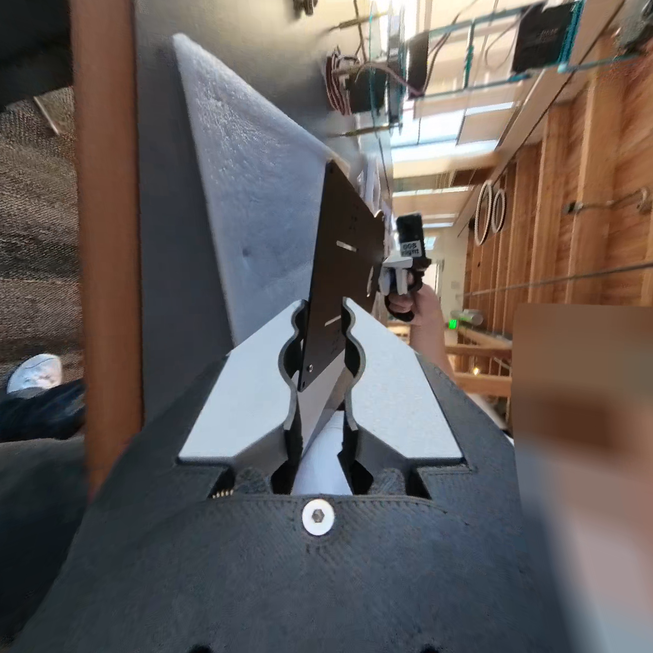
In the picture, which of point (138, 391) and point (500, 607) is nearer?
point (500, 607)

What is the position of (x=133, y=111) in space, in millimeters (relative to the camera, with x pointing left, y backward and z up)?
(68, -97, 76)

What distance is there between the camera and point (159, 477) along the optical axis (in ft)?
0.198

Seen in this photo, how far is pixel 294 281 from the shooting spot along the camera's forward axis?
0.744ft

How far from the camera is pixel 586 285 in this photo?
3.470 m

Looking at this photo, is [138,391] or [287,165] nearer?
[138,391]

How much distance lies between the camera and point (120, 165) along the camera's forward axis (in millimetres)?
97

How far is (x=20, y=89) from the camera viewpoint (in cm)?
51.8

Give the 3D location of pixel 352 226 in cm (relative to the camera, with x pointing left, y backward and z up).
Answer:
(-1.9, -19.5, 7.1)

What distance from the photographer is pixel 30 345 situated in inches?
30.16

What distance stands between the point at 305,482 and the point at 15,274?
38.24 inches

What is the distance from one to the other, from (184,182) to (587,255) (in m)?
4.819

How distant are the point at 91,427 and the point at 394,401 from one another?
113 millimetres

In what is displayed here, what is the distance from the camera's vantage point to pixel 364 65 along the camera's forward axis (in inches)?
10.83

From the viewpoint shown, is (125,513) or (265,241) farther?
(265,241)

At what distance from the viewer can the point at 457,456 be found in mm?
64

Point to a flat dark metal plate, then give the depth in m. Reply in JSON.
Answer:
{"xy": [339, 268], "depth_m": 0.190}

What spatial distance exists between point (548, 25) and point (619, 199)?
451.6 centimetres

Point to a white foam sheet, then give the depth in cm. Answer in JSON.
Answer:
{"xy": [254, 158], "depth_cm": 16.4}
